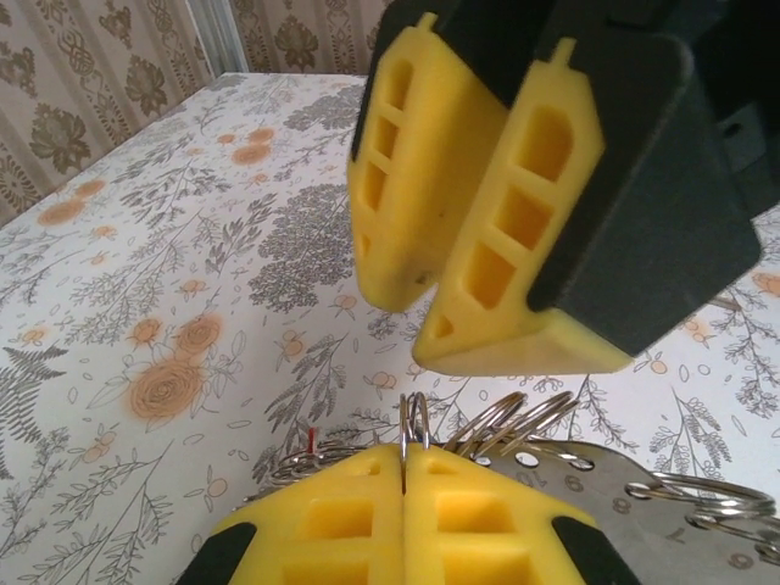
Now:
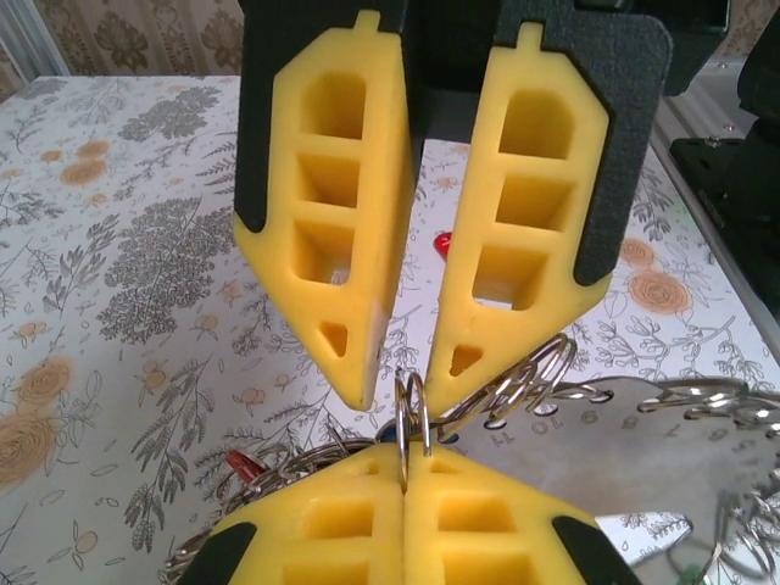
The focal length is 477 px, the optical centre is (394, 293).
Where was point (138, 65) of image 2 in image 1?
[306, 64]
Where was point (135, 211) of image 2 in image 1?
[291, 192]
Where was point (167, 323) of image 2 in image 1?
[309, 297]
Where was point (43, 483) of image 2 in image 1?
[187, 424]
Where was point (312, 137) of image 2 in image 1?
moved
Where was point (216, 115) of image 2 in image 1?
hidden
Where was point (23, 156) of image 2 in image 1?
[205, 138]
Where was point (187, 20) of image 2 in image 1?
[356, 23]
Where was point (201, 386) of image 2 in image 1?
[335, 362]
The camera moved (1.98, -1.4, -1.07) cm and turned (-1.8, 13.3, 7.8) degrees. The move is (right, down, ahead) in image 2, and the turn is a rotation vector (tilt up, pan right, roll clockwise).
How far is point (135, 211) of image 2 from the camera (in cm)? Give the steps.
Match in image 1: (291, 192)
Lens distortion: small
With the camera's turn undone = (291, 192) rotated by (1.8, -13.3, -7.8) degrees = (150, 191)
Disparity in y = 191 - 211 = -20 px
Pixels from centre = 191 - 293 = -102 px
Depth = (focal length · move down - pixels from centre · move ahead) / disparity = (477 · (-1.4) - (-102) · (-1.07)) / (-20) = (-667.8 - 109.14) / (-20) = -776.94 / (-20) = 38.8 cm
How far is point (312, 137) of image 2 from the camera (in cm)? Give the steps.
Match in image 1: it moved, so can't triangulate
Depth by eye ≈ 7.7 cm
